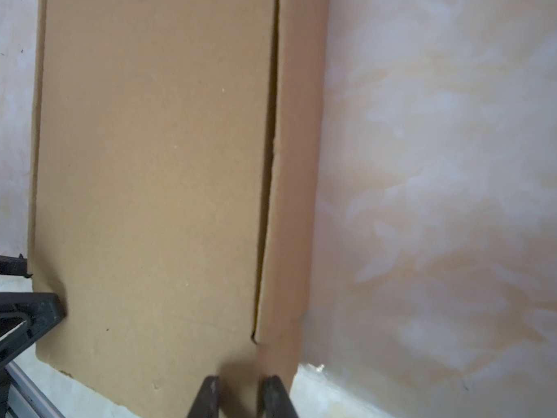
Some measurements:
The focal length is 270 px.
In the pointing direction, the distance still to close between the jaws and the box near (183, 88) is 5.8 cm.
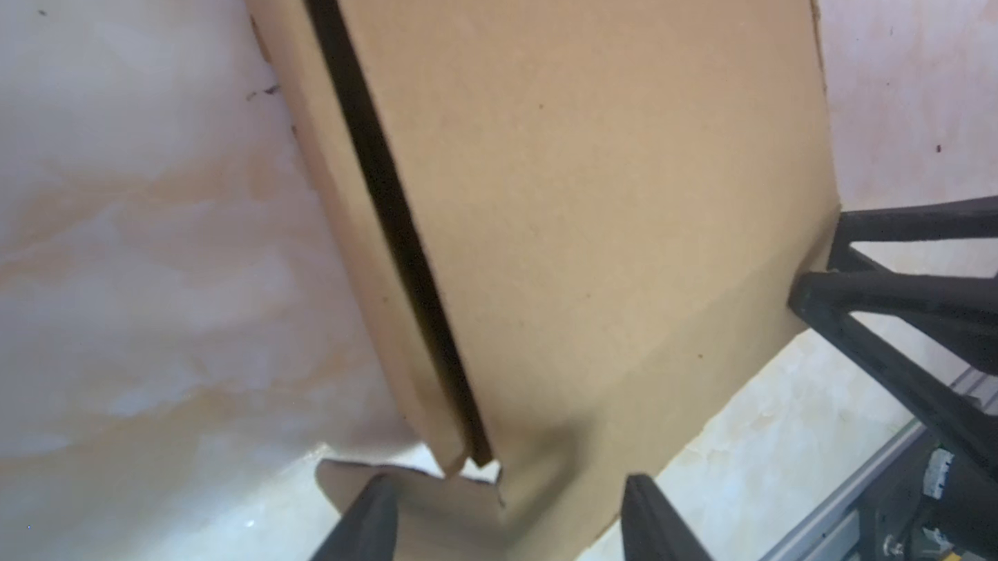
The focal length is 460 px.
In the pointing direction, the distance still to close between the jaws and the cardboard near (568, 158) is 3.3 cm.
